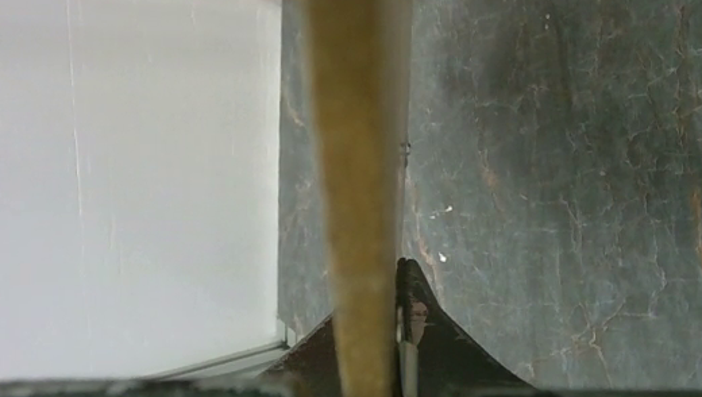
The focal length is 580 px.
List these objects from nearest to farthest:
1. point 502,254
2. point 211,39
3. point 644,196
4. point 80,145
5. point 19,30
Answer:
1. point 644,196
2. point 502,254
3. point 19,30
4. point 80,145
5. point 211,39

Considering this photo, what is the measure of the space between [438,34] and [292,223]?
0.350 m

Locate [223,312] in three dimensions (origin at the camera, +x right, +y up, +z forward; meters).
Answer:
(-0.173, -0.156, 0.816)

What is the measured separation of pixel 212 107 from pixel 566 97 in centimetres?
47.1

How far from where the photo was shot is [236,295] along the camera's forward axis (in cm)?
82.1

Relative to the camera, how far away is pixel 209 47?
0.729m

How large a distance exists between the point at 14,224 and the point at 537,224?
1.805 feet

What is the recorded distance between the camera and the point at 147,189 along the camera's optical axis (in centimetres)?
72.5

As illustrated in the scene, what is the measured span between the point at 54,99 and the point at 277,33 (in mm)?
273

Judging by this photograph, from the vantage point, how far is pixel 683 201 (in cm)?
34.6

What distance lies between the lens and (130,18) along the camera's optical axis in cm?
67.5

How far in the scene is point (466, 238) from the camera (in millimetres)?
506

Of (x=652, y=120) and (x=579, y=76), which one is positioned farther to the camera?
(x=579, y=76)

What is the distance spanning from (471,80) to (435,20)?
70 mm

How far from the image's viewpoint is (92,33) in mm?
658

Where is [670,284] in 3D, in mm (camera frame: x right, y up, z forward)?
(204, -55, 357)

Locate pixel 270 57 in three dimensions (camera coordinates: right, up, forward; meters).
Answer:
(-0.103, 0.184, 0.771)

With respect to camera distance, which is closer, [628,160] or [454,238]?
[628,160]

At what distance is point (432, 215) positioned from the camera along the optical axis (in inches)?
21.23

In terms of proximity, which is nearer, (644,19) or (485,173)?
(644,19)

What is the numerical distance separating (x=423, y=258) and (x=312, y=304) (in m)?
0.240

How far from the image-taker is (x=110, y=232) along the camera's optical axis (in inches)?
28.05

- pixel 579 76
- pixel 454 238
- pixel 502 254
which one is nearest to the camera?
pixel 579 76
